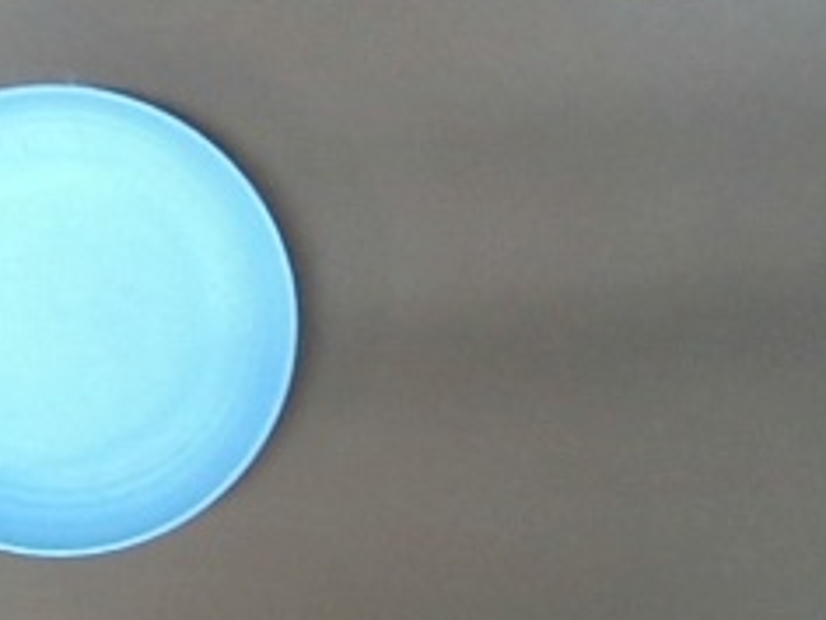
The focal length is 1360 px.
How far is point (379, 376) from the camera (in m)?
0.593
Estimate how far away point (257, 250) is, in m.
0.565
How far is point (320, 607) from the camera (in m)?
0.606
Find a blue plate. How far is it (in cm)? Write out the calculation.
Location: (57, 317)
Endpoints: (56, 85), (56, 555)
Size in the image = 555 - 85 = 470 px
Actual size: about 19.7 cm
Distance = focal length * actual size / size in the image = 1360 * 19.7 / 470 = 57.0 cm
